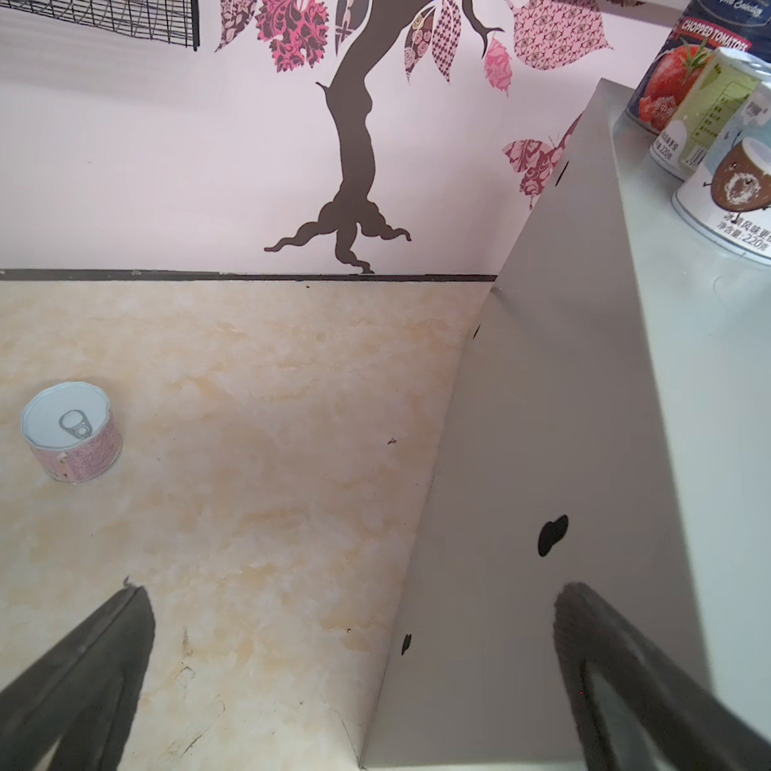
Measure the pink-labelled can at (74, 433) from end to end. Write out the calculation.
Real span ≈ 9.3 cm
Opposite edges: (51, 387), (96, 476)
Apparent span = √((96 - 51)² + (476 - 387)²) = 100 px
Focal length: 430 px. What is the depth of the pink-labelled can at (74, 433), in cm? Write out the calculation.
Depth = focal length × real span / apparent span = 430 × 9.3 / 100 = 40.0 cm
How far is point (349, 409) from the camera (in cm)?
55.8
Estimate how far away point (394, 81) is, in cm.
57.5
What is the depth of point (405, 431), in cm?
55.5
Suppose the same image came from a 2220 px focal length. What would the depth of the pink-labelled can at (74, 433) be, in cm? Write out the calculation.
Depth = focal length × real span / apparent span = 2220 × 9.3 / 100 = 206.5 cm
